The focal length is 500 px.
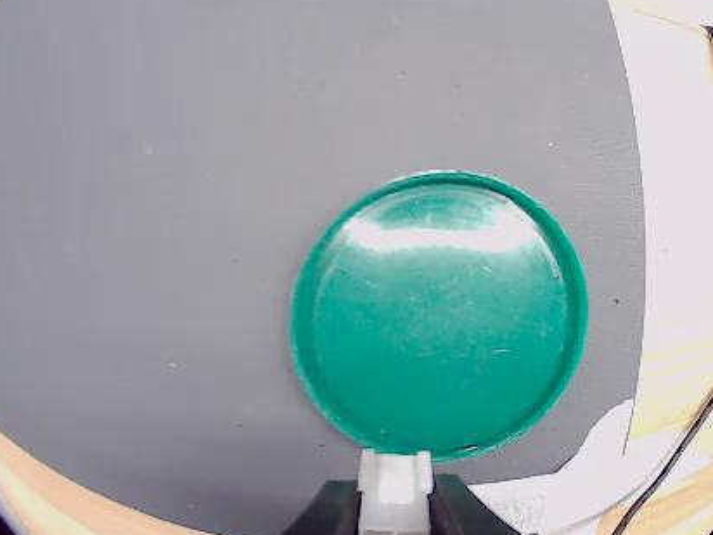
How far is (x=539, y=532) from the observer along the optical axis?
14.1cm

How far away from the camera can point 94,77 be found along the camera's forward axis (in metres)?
0.15

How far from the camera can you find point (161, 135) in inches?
5.71

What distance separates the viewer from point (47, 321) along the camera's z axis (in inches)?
5.91

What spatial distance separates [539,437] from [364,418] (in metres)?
0.06

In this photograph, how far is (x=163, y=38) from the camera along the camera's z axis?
0.475ft

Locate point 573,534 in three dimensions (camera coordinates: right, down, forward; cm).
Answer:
(8.4, 11.3, 14.0)

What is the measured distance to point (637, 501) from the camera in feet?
0.46

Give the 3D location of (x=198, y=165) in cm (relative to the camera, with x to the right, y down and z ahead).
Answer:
(-5.0, -3.1, 14.4)

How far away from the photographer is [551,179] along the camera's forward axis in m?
0.14

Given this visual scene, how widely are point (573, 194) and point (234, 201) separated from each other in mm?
104

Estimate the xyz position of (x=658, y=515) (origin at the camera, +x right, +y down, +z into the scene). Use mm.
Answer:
(135, 124, 138)

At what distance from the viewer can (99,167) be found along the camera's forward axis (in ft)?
0.48

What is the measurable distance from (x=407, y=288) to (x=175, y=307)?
73mm

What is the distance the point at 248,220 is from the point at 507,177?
0.256 feet

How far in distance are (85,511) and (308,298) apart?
0.18 m

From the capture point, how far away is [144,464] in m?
0.15
